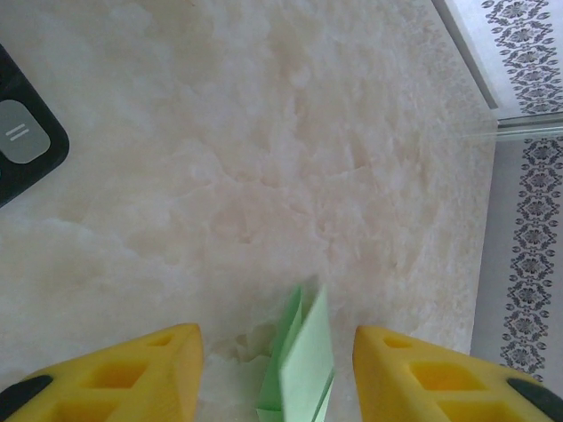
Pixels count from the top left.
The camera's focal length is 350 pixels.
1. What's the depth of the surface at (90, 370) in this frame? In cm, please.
6.6cm
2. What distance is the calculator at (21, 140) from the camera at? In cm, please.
13.4cm
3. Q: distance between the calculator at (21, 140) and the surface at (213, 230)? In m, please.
0.112m
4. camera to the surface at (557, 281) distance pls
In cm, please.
66.6cm
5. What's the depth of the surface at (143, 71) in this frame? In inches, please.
7.2in
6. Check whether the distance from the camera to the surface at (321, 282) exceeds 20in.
No
